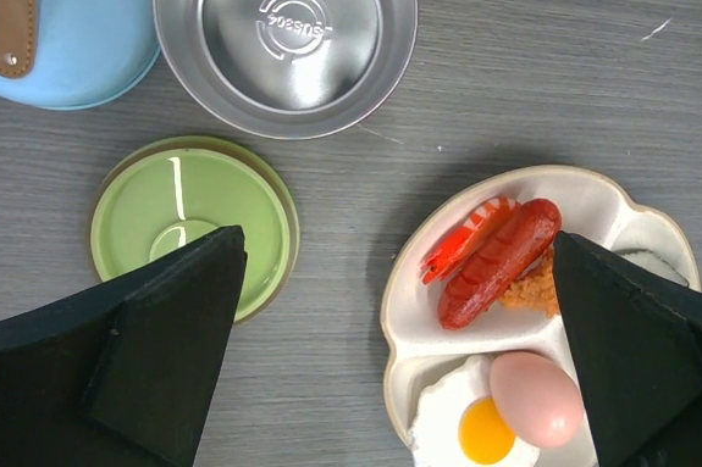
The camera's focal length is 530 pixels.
how far ahead of the gripper tips is the blue lid located at [88, 27] along its axis
I need it in m. Answer: ~0.137 meters.
side-to-side offset of the green lid located at [181, 192] from fingertips
I need it in m. Answer: 0.121 meters left.
What advance is still needed to bring the fingertips level with the green lid located at [181, 192] in m? Answer: ~0.097 meters.
Which way to the blue lid located at [88, 27] from the tool tip, left or right? Answer: Left.
